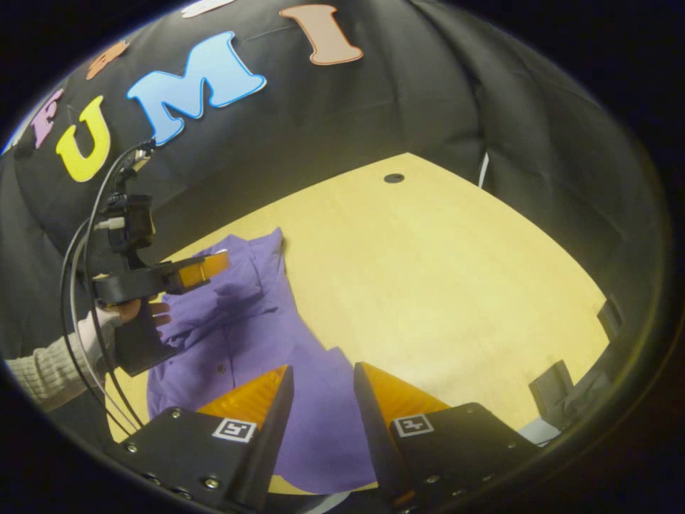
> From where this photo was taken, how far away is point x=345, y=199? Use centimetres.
54.6
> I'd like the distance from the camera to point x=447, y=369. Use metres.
0.213
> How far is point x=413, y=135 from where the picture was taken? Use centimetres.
60.9
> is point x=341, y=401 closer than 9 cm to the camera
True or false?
False.
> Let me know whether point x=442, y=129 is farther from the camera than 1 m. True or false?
False.
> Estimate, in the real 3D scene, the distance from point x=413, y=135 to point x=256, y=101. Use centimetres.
47.6
